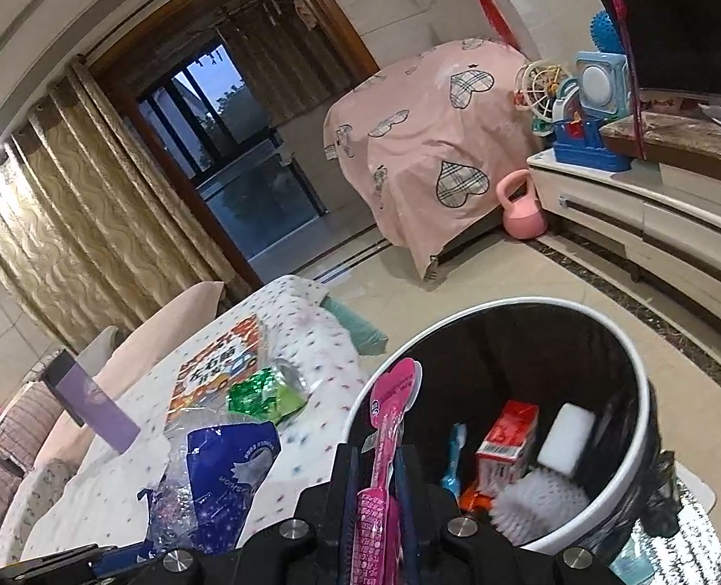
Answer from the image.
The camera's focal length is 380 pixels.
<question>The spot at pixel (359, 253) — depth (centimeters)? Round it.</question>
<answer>222 cm.</answer>
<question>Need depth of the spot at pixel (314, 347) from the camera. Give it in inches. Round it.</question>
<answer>17 in.</answer>
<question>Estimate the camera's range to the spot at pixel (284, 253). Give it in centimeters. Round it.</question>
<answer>323 cm.</answer>
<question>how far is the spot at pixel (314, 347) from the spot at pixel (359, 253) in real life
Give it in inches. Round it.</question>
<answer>71 in.</answer>
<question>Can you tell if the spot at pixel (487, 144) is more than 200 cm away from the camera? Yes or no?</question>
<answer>No.</answer>
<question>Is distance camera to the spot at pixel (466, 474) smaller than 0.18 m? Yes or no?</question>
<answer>No.</answer>
